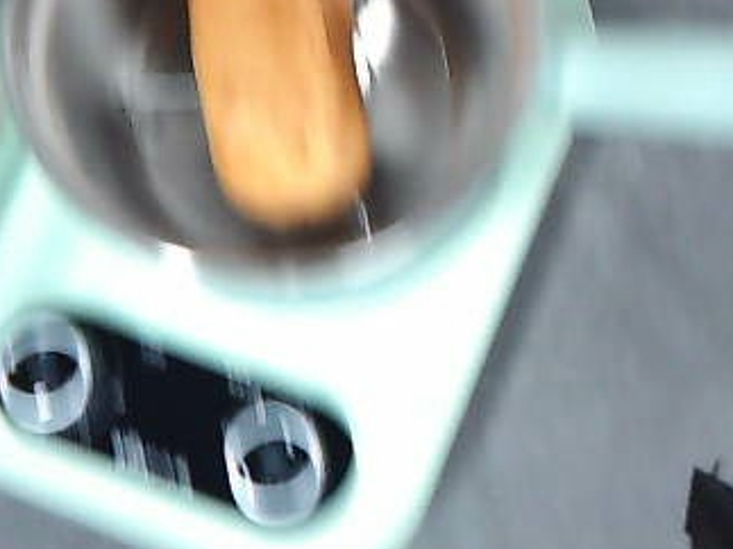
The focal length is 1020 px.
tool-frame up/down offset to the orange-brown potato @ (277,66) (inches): 0.8 up
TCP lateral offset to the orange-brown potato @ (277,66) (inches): 0.5 left
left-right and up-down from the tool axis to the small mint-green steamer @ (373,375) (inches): 0.7 right; 3.6 down
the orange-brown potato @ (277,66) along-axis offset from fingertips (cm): 18.7
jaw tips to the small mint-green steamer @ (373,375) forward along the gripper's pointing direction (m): 0.217
